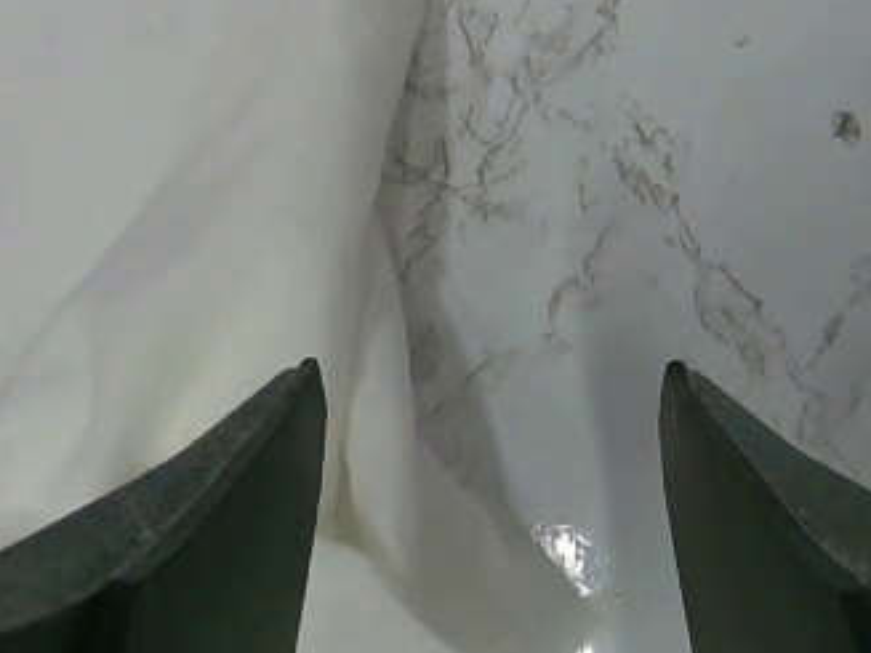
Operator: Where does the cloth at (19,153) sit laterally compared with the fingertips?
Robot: Left 12.6 centimeters
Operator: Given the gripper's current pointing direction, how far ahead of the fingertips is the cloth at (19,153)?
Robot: 11.8 centimeters
